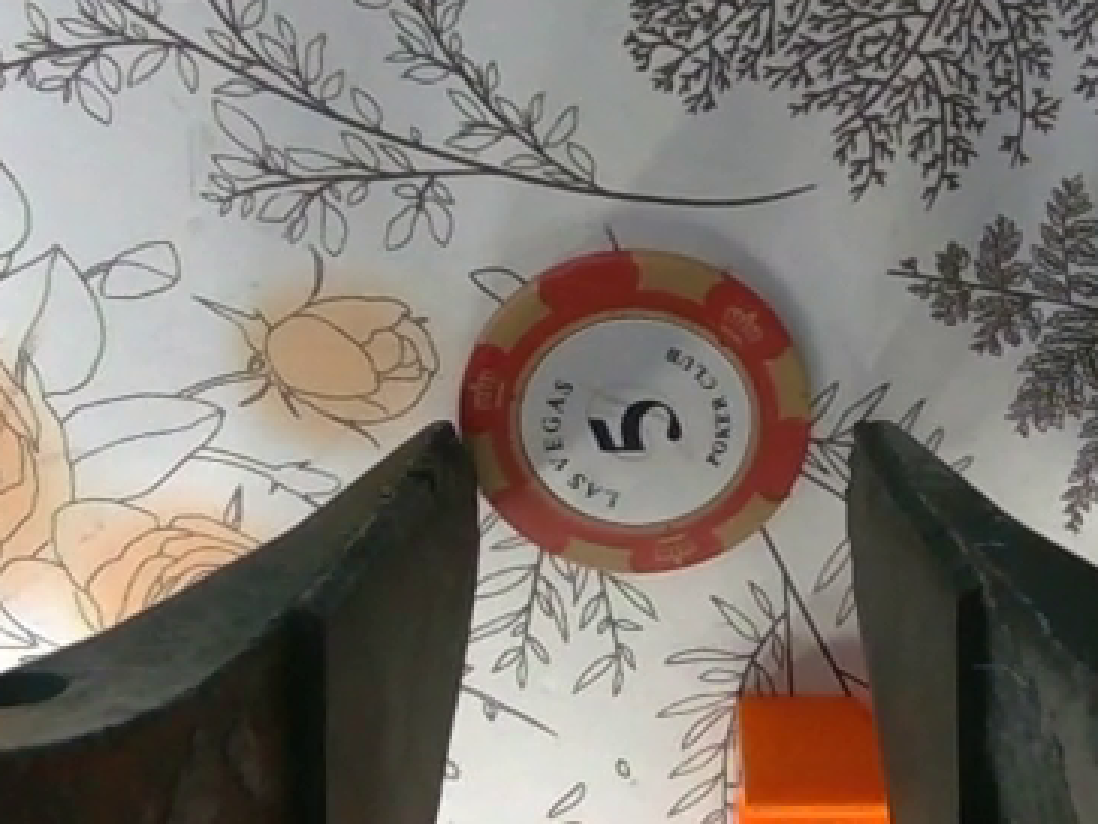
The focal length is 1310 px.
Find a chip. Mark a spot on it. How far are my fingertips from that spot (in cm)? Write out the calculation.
Where the fingertips would meet: pixel (659, 450), depth ~ 14.9 cm
Chip: pixel (631, 393), depth ~ 14.9 cm
Forward = object depth - fingertip depth = 14.9 - 14.9 = 0.0 cm
Right of the fingertips ~ -0.3 cm
Down from the fingertips ~ -0.6 cm
Total distance = sqrt(forward**2 + right**2 + down**2) = sqrt(0.0**2 + (-0.3)**2 + (-0.6)**2) = 0.7 cm
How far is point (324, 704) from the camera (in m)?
0.086
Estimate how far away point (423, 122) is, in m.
0.138
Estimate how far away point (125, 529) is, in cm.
15.6
